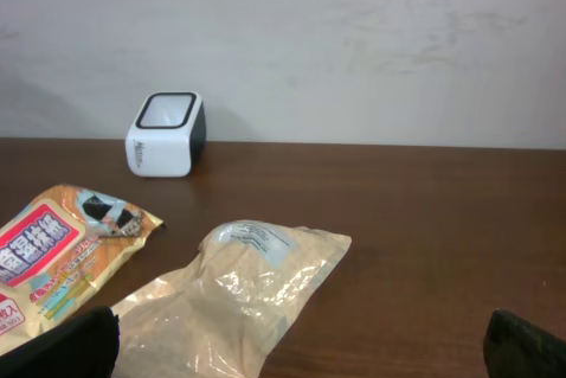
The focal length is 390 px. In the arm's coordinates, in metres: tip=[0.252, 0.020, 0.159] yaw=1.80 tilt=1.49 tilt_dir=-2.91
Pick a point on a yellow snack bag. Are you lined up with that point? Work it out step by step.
Yellow snack bag: at (10, 284)
Going straight down, the gripper lands: below the image
Offset right in the image: about -0.233 m
Offset up in the image: about 0.158 m
Image right, in the arm's axes = (cos(yaw), sin(yaw)) = (cos(1.80), sin(1.80)) = (-0.227, 0.974)
Image up, in the arm's axes = (-sin(yaw), cos(yaw)) = (-0.974, -0.227)
Move = offset right * image right + offset up * image up = -0.233 * (-0.227, 0.974) + 0.158 * (-0.974, -0.227) = (-0.101, -0.263) m
New position = tip + move = (0.252, 0.020) + (-0.101, -0.263) = (0.151, -0.243) m
Length of the move = sqrt((-0.101)^2 + (-0.263)^2) = 0.282 m
Lined up (within 0.02 m)? 0.282 >= 0.02, so no
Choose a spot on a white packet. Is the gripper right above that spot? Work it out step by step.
White packet: at (206, 319)
Going straight down, the gripper lands: below the image
Offset right in the image: about -0.074 m
Offset up in the image: about 0.137 m
Image right, in the arm's axes = (cos(yaw), sin(yaw)) = (cos(1.80), sin(1.80)) = (-0.227, 0.974)
Image up, in the arm's axes = (-sin(yaw), cos(yaw)) = (-0.974, -0.227)
Move = offset right * image right + offset up * image up = -0.074 * (-0.227, 0.974) + 0.137 * (-0.974, -0.227) = (-0.117, -0.103) m
New position = tip + move = (0.252, 0.020) + (-0.117, -0.103) = (0.135, -0.083) m
Length of the move = sqrt((-0.117)^2 + (-0.103)^2) = 0.156 m
Lined up (within 0.02 m)? 0.156 >= 0.02, so no
